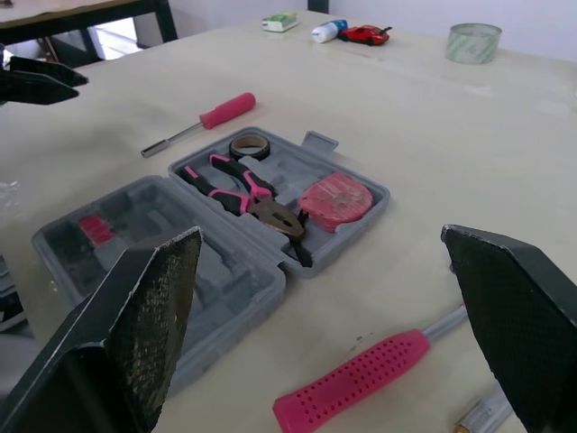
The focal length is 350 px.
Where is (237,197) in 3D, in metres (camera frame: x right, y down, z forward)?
(-0.044, -0.016, 0.316)

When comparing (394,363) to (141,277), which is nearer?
(141,277)

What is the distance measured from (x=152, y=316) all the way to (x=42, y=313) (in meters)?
0.235

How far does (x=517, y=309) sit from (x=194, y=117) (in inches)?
18.32

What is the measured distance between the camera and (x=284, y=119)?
45.5 cm

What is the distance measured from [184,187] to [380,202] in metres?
0.184

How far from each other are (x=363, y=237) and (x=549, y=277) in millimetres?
221

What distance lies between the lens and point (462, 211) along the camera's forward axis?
0.997 feet

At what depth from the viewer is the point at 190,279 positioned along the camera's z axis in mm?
91

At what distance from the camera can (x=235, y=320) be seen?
223 mm

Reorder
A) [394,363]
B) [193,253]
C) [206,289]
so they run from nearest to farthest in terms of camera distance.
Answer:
1. [193,253]
2. [394,363]
3. [206,289]

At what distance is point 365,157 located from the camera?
14.76 inches

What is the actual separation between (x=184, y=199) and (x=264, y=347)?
6.43 inches

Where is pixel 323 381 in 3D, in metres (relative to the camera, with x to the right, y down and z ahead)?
(0.021, 0.094, 0.199)

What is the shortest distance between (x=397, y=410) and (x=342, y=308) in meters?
0.070

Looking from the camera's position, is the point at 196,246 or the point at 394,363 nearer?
the point at 196,246

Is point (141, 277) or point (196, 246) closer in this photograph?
point (141, 277)

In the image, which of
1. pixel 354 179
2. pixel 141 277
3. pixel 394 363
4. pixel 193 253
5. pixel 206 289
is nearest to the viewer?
pixel 141 277

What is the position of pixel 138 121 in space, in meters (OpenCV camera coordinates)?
(-0.201, -0.127, 0.479)

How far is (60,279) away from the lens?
26.5cm

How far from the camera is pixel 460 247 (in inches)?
3.66

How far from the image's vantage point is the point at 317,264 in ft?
0.845

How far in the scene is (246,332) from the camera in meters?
0.228
